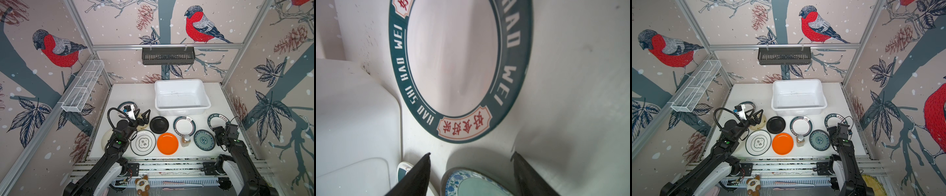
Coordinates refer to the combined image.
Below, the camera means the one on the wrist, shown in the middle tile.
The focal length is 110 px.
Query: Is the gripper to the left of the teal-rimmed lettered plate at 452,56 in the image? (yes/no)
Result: no
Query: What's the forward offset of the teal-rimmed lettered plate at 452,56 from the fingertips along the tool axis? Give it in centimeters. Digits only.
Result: 6.0
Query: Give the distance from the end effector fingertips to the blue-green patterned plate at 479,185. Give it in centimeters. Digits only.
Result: 5.6
